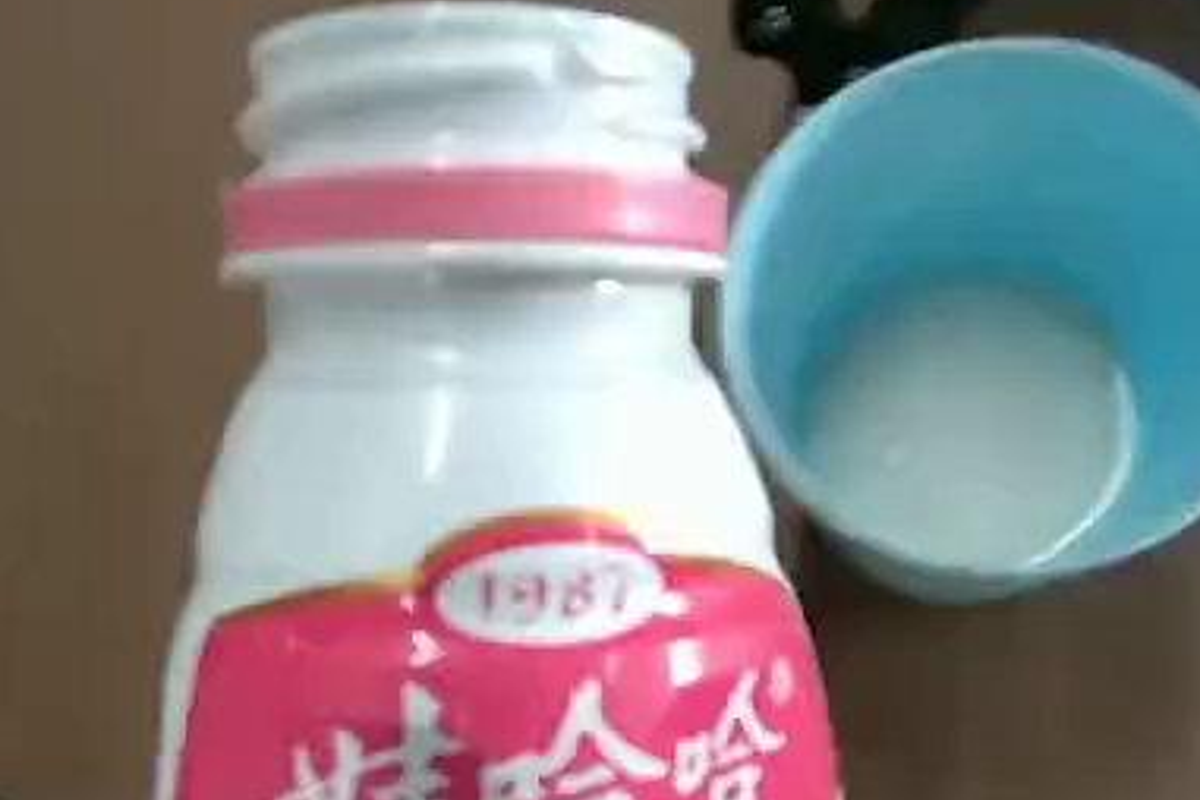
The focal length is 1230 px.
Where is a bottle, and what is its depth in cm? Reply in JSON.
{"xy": [514, 741], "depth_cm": 7.5}
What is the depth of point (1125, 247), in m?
0.196
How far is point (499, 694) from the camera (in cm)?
7.5
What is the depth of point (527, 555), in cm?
7.7
